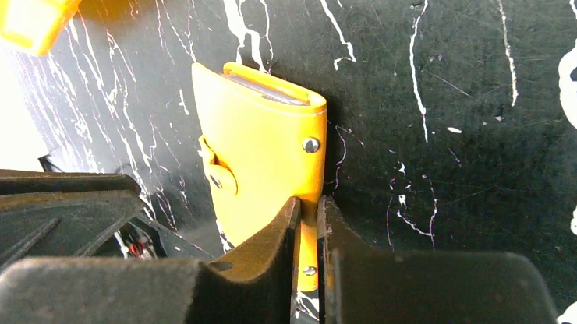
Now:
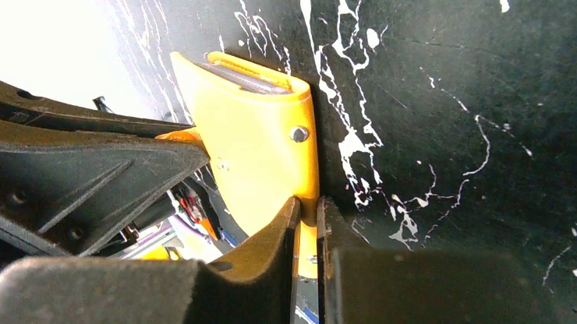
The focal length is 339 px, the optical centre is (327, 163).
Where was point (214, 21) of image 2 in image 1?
[177, 79]
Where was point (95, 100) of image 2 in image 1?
[40, 159]
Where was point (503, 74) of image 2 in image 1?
[342, 101]
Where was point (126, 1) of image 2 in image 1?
[99, 65]
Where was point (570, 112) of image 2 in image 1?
[372, 118]
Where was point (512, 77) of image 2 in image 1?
[346, 102]
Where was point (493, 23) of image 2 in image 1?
[333, 75]
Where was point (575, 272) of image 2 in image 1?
[398, 213]
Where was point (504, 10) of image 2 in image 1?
[336, 69]
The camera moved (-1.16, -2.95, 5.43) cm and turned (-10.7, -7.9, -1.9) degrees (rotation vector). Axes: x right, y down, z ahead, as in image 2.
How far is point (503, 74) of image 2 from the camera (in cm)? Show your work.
Same point in image 1: (342, 101)
Lens distortion: small
Corrected for the turn = (342, 101) rotated by (10.7, 7.9, 1.9) degrees = (395, 32)
Shift in x = 395 − 503 = -108 px
Pixels from centre = 395 − 327 = 68 px
Depth = (focal length × move right − pixels from centre × move ahead) / shift = (339 × (-1.16) − 68 × 5.43) / (-108) = (-393.24 − 369.24) / (-108) = -762.48 / (-108) = 7.1 cm
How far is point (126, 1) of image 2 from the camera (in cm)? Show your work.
Same point in image 1: (99, 65)
Lens distortion: small
Corrected for the turn = (99, 65) rotated by (10.7, 7.9, 1.9) degrees = (152, -4)
Shift in x = 152 − 126 = 26 px
Pixels from centre = 152 − 327 = -175 px
Depth = (focal length × move right − pixels from centre × move ahead) / shift = (339 × (-1.16) − (-175) × 5.43) / 26 = (-393.24 − (-950.25)) / 26 = 557.01 / 26 = 21.4 cm
